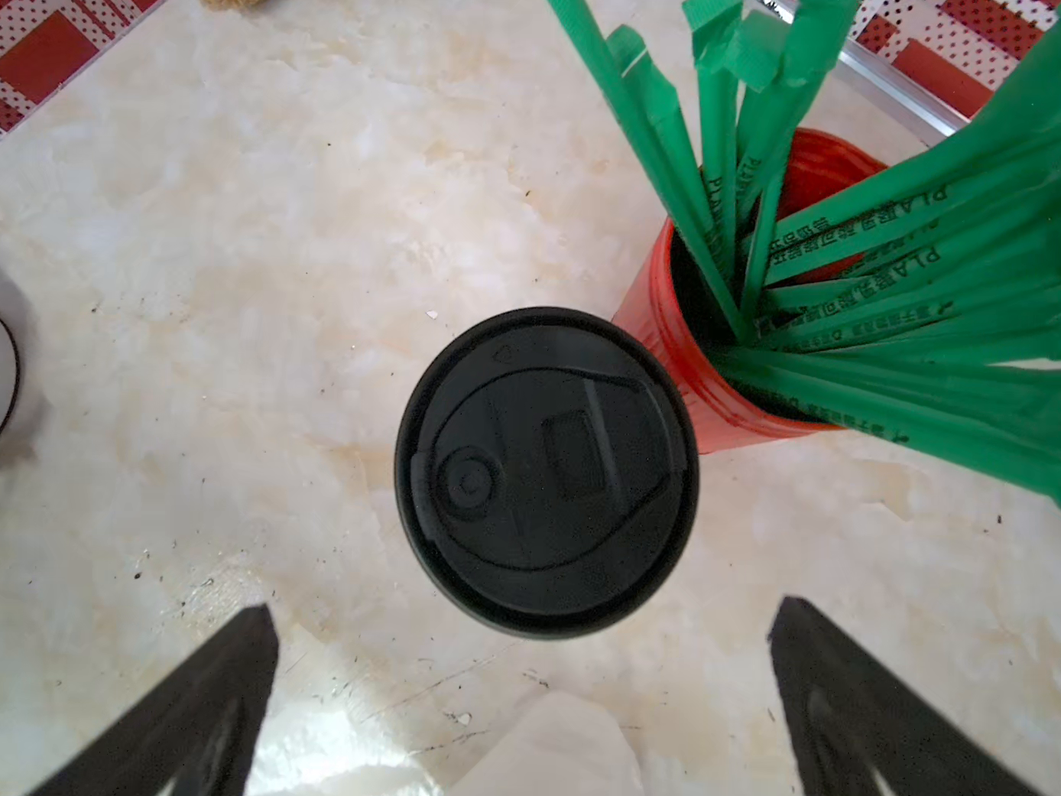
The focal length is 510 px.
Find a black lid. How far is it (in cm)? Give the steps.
Position in the image: (545, 445)
Edge pixels: (395, 472), (697, 472)
Span in pixels = 697 − 395 = 302 px
Real span ≈ 8.2 cm
Depth = focal length × real span ÷ span in pixels = 510 × 8.2 ÷ 302 = 13.8 cm
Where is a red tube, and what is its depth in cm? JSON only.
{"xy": [831, 164], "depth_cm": 20.3}
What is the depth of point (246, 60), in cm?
38.3
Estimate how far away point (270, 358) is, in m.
0.336
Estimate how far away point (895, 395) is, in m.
0.151
